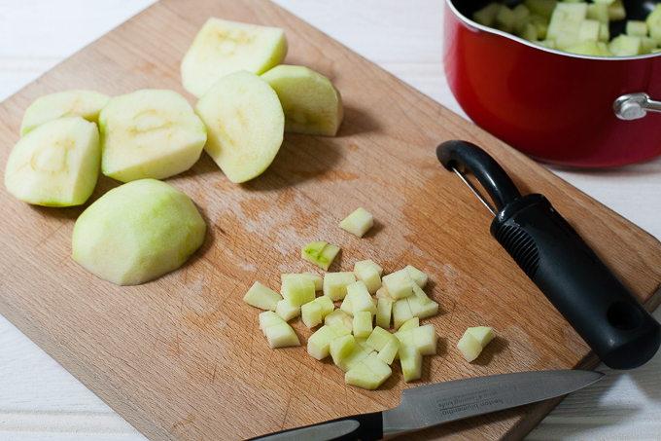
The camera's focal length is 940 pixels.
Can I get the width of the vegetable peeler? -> About 1.3in, judging by the image.
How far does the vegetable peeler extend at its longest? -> It's about 6.1in long.
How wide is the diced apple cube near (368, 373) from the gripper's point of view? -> I'd estimate 0.7in.
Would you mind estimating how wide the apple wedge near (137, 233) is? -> Best guess: 3.0in.
